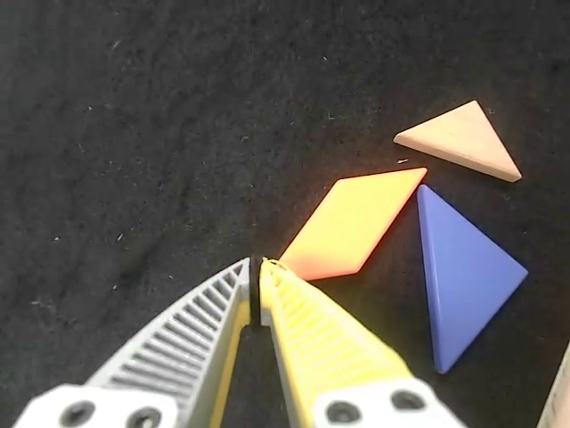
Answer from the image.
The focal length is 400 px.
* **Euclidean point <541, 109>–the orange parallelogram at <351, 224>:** 93 millimetres
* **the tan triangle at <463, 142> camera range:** 154 millimetres
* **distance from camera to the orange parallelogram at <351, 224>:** 146 millimetres
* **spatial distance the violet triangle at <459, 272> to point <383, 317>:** 31 millimetres
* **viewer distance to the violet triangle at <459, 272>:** 142 millimetres
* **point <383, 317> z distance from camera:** 148 millimetres
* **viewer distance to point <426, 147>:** 157 millimetres
